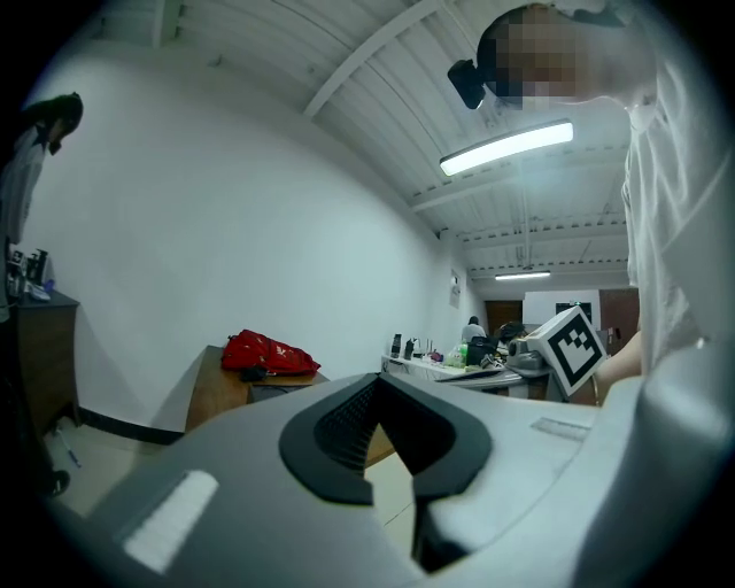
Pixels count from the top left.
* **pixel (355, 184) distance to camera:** 150.4 cm
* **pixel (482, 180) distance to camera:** 151.7 cm
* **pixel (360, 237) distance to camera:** 154.0 cm
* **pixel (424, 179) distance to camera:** 185.9 cm
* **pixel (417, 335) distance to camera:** 218.3 cm
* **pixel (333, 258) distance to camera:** 134.0 cm
